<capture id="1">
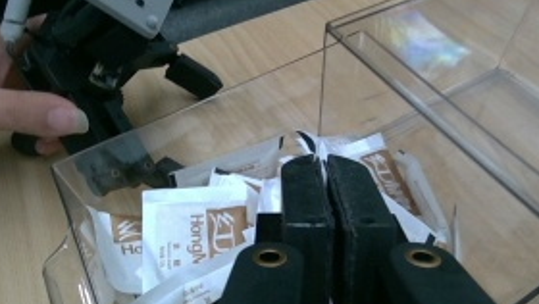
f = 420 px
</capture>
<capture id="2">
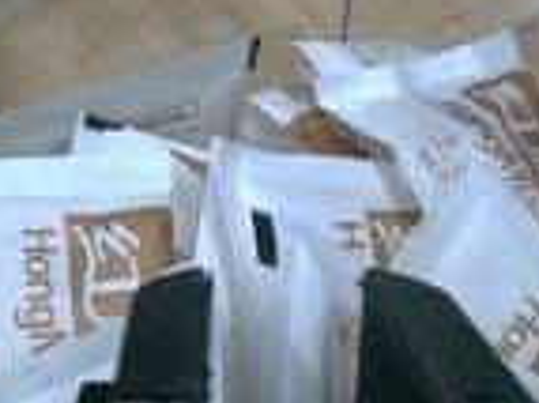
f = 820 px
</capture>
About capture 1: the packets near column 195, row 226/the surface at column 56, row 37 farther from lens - The surface at column 56, row 37
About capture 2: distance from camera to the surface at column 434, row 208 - 146 mm
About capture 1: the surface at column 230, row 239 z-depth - 190 mm
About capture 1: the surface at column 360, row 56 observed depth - 198 mm
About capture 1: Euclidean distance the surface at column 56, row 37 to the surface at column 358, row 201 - 204 mm
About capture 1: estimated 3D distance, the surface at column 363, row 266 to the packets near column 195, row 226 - 129 mm
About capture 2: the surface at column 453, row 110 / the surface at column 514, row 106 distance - 14 mm
